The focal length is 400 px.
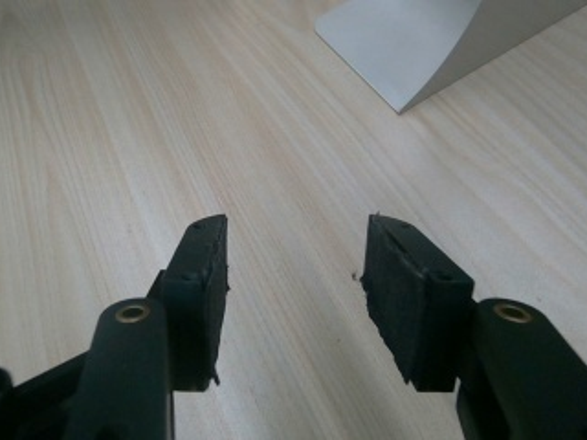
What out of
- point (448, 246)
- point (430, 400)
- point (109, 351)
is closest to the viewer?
point (109, 351)

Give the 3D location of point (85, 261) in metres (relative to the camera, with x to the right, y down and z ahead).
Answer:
(-0.103, 0.021, 0.190)

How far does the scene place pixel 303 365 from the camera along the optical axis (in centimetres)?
16.4

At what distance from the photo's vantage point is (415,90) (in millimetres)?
214

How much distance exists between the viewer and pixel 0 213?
0.205 m

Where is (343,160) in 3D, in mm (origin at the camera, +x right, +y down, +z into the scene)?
(25, -30, 201)

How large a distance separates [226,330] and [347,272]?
0.193ft

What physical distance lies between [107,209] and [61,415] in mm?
157

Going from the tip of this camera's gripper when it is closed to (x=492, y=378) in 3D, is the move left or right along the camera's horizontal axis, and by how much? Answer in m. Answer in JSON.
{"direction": "right", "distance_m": 0.029}

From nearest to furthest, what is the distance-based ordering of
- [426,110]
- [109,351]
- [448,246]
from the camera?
[109,351], [448,246], [426,110]

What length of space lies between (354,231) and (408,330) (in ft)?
0.356

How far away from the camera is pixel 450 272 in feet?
0.244

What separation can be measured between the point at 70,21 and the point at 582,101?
311 mm

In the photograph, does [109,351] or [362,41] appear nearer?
[109,351]

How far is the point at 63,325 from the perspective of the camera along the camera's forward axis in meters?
0.178

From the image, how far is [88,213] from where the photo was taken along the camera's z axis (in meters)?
0.201

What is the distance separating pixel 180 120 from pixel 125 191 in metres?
0.051

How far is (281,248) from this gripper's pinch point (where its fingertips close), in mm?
73

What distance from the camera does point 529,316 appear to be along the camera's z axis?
0.069 meters

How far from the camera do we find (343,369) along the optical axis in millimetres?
163

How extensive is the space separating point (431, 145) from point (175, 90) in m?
0.145

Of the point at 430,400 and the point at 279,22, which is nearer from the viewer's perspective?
the point at 430,400

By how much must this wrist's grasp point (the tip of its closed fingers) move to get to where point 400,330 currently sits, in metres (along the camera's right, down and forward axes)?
(0.022, 0.016, -0.030)

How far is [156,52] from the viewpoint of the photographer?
0.797ft

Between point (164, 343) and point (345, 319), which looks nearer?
point (164, 343)

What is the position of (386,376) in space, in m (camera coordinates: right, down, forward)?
(0.036, 0.062, 0.161)

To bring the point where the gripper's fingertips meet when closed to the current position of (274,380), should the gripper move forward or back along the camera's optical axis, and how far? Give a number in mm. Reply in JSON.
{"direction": "forward", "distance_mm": 50}
